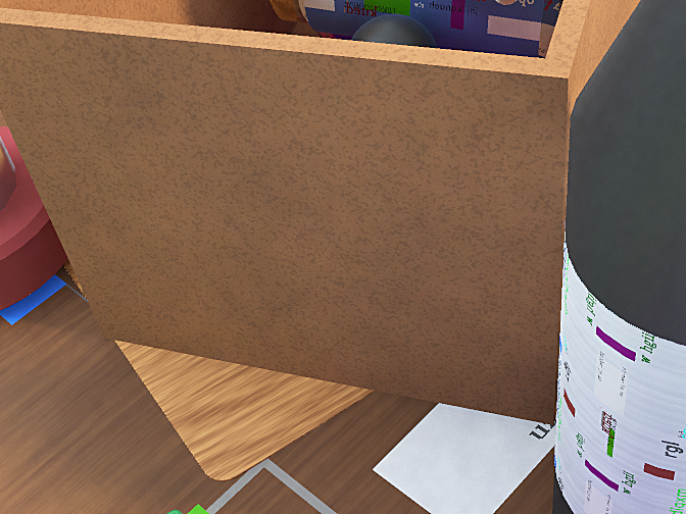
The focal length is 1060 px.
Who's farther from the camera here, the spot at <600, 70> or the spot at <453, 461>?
The spot at <453, 461>.
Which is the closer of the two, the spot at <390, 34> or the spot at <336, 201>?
The spot at <336, 201>.
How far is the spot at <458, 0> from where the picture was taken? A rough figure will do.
~48 cm.
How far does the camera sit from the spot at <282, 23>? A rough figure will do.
~60 cm.
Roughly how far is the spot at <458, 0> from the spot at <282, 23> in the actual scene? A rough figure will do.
~15 cm.
